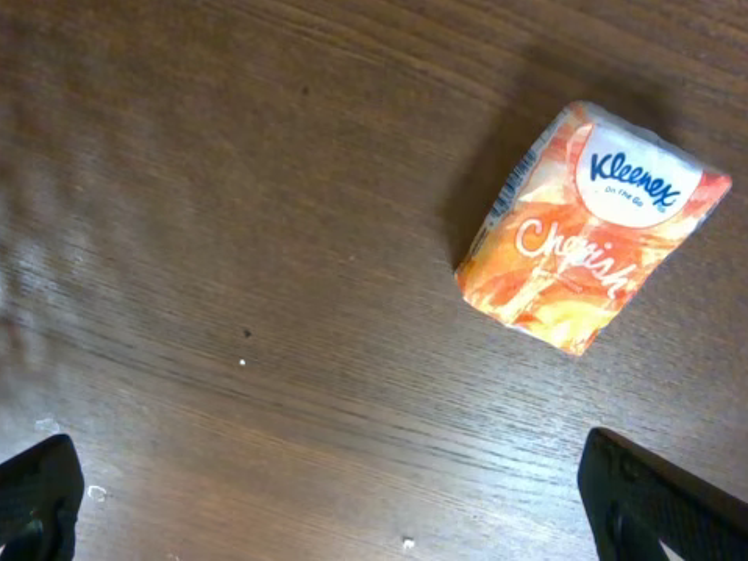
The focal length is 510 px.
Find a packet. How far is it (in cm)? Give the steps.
Location: (608, 194)
Endpoints: (503, 322), (655, 136)
Apparent span = sqrt((655 - 503)**2 + (322 - 136)**2) = 240 px
Real span ~ 7.6 cm
Depth = focal length * real span / apparent span = 510 * 7.6 / 240 = 16.1 cm
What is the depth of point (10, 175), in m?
0.21
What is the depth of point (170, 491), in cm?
28.0
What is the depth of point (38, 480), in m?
0.08
